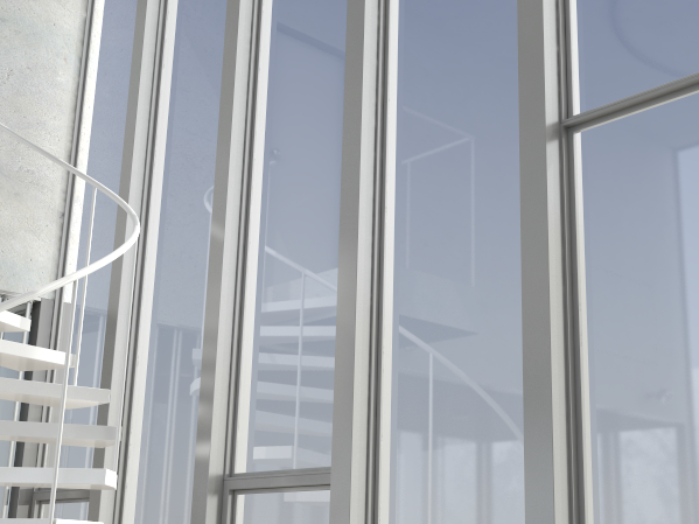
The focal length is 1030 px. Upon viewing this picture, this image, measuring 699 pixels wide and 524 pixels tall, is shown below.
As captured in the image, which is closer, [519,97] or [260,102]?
[519,97]

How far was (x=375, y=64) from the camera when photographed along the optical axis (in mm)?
4239

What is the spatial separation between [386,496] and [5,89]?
12.2 ft

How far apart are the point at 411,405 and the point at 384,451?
0.21 m

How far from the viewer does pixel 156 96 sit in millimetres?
5712

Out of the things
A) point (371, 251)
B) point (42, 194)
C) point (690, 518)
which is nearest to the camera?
point (690, 518)

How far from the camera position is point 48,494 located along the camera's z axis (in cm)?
565

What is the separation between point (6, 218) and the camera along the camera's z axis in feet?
19.6

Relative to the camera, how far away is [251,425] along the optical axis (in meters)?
4.45

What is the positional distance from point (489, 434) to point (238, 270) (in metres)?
1.69

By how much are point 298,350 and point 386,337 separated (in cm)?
54

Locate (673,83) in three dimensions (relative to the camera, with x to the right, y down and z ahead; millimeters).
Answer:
(989, -544, 3126)

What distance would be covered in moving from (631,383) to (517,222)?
2.43ft

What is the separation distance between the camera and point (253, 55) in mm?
5018

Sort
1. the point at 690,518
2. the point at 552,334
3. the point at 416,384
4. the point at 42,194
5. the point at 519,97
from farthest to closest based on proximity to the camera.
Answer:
the point at 42,194 > the point at 416,384 > the point at 519,97 > the point at 552,334 > the point at 690,518

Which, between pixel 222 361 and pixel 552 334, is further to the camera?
pixel 222 361

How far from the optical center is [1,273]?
5.91 meters

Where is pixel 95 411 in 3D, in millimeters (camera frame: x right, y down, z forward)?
(-1343, 790, 5518)

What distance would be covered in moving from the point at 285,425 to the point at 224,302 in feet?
2.22

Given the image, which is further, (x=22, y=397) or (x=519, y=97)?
(x=22, y=397)

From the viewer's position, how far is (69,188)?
6.28 meters

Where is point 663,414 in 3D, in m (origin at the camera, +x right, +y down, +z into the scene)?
(0.91, 0.44, 2.96)

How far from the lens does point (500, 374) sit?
3.46 m
